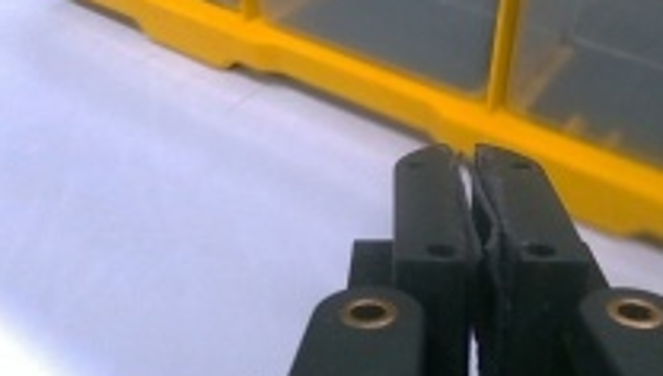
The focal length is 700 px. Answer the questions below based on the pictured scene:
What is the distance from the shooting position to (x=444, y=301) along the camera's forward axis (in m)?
0.08

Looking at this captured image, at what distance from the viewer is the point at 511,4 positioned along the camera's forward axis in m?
0.22

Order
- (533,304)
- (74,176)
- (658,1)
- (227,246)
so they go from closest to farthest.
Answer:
1. (533,304)
2. (658,1)
3. (227,246)
4. (74,176)

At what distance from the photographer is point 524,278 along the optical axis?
0.08 meters

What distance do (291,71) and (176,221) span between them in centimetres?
8.8

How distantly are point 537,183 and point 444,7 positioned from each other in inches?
6.15

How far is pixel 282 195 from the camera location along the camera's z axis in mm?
259

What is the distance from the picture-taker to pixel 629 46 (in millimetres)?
206

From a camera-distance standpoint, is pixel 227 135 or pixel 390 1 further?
pixel 227 135

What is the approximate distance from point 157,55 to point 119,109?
0.05 meters

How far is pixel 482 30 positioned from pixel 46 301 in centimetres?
16.7

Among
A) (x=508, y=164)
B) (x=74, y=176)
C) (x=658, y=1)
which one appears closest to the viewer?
(x=508, y=164)

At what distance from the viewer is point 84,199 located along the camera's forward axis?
0.26m

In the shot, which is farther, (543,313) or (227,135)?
(227,135)

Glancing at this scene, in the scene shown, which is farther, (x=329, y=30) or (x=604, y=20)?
(x=329, y=30)

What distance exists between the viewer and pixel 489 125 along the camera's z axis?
0.25 metres

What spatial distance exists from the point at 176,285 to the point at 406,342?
0.17 meters

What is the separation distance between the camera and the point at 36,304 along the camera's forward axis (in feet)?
0.73

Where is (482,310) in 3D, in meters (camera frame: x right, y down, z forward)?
(0.019, 0.015, 0.086)

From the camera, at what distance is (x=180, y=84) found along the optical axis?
0.32m

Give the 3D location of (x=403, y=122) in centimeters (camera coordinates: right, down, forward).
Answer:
(3.1, -2.8, 29.1)

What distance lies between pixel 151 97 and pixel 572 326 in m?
0.27

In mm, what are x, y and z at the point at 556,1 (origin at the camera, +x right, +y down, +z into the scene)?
(71, -59, 214)
